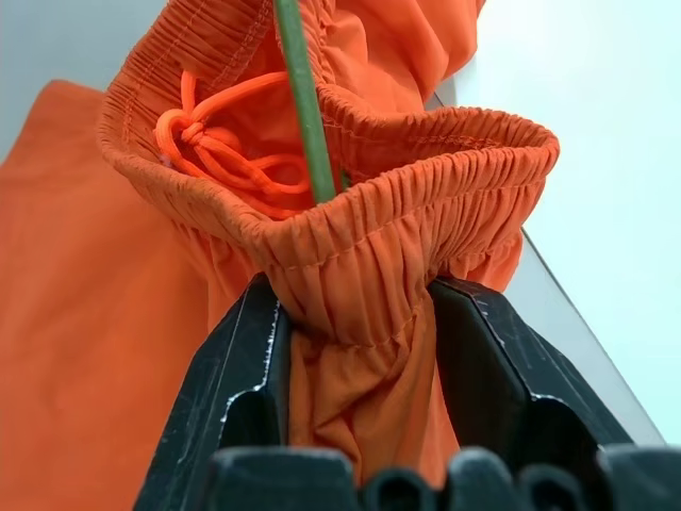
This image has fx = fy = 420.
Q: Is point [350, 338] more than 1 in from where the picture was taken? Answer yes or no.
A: Yes.
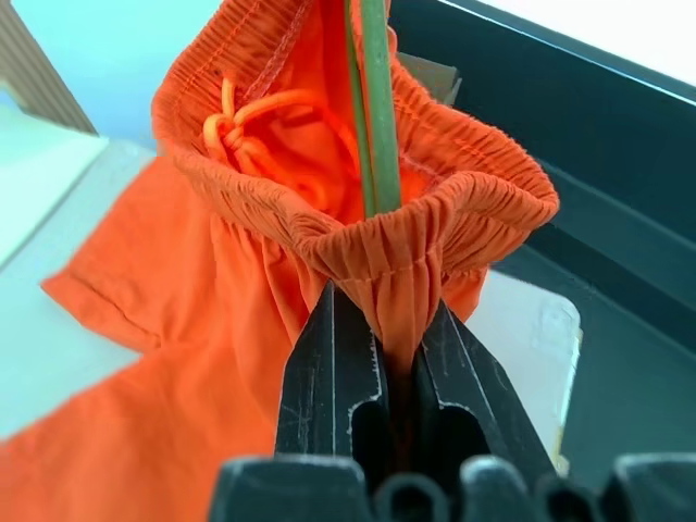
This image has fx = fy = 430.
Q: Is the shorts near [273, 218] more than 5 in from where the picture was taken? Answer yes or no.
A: No.
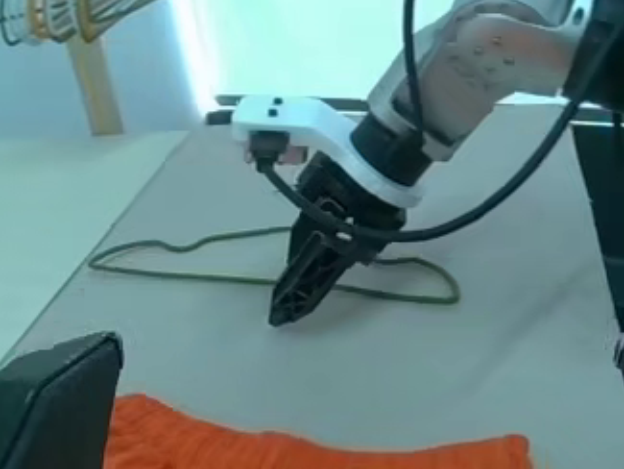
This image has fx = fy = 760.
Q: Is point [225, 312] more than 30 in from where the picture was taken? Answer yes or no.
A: No.
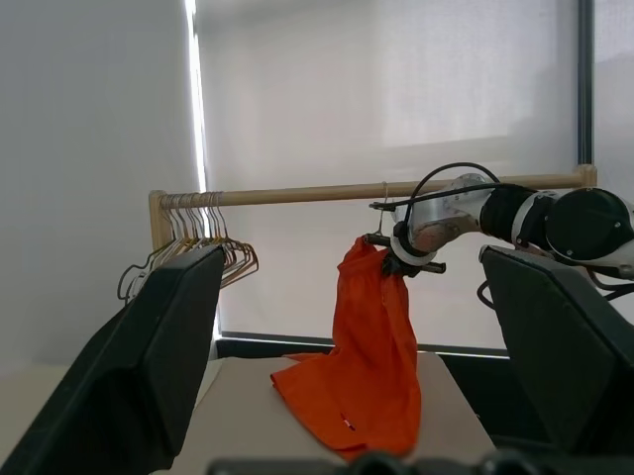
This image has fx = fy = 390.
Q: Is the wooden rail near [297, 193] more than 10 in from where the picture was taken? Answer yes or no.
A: Yes.
